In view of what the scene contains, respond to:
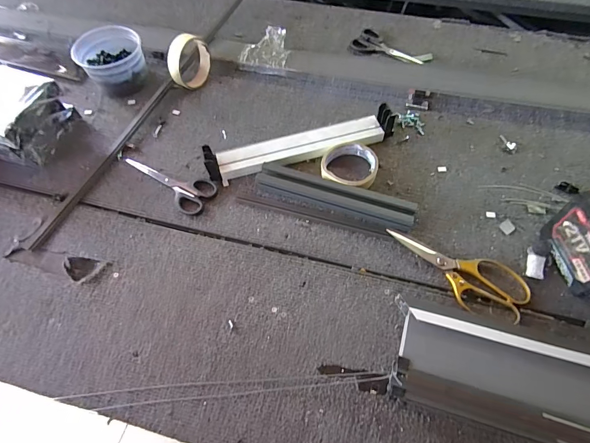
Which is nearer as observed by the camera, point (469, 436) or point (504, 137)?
point (469, 436)

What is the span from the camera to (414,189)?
54.3 centimetres

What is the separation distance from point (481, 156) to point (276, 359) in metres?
0.46

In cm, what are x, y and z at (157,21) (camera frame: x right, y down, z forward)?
(-30.9, -44.5, 82.7)

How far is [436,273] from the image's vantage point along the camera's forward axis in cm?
46.3

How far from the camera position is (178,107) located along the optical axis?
26.46 inches

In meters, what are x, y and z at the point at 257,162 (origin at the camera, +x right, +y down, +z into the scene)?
(-0.058, -0.091, 0.557)

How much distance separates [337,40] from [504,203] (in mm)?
486

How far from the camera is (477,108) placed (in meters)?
0.64

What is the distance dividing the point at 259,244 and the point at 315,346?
16.9 centimetres

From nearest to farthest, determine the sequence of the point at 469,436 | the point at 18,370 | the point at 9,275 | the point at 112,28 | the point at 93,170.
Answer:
the point at 469,436 → the point at 18,370 → the point at 9,275 → the point at 93,170 → the point at 112,28

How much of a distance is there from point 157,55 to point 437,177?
617 millimetres

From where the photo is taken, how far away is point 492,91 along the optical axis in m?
0.68

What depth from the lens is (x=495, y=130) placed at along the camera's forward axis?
1.992 feet

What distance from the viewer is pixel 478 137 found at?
60.1 centimetres

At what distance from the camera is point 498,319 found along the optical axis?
16.56 inches

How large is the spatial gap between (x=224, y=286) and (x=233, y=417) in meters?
0.17

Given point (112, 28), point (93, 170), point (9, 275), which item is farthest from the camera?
point (112, 28)

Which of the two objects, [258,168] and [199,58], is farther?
[199,58]

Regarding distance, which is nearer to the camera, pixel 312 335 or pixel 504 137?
pixel 312 335

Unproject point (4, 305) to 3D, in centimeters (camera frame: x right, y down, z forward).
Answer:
(-40.3, 11.8, 48.0)

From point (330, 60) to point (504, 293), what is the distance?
53.5 centimetres

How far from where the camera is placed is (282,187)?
55.1 centimetres
